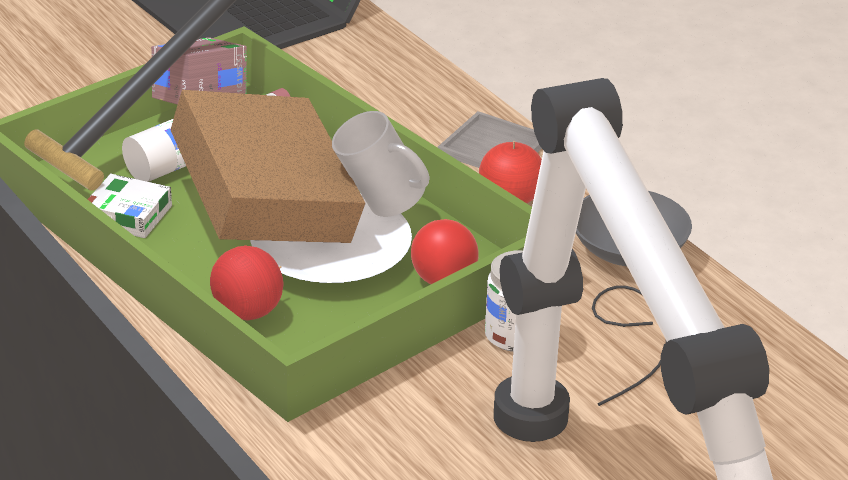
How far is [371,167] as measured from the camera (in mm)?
2285

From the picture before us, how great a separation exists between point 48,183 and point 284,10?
0.593 m

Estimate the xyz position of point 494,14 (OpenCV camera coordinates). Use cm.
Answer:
(16.6, -52.9, 464.6)

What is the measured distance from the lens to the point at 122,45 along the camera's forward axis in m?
2.718

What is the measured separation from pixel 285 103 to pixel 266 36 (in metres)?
0.342

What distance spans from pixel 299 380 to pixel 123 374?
34.2 cm

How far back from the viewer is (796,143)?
421.4cm

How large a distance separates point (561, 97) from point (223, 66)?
80.3 cm

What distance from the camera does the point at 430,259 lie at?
2229mm

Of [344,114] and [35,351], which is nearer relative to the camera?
[35,351]

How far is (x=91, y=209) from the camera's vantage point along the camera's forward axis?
225.7 centimetres

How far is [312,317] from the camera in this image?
222.1 centimetres

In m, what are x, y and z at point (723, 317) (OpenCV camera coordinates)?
(0.340, 0.088, 2.247)

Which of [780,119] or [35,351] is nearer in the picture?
[35,351]

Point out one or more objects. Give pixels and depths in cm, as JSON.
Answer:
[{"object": "box", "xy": [265, 168], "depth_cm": 227.6}, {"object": "mug", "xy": [380, 163], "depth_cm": 228.4}]

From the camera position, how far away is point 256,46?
2.589 metres

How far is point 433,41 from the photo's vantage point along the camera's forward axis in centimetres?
453.3

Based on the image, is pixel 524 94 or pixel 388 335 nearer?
pixel 388 335
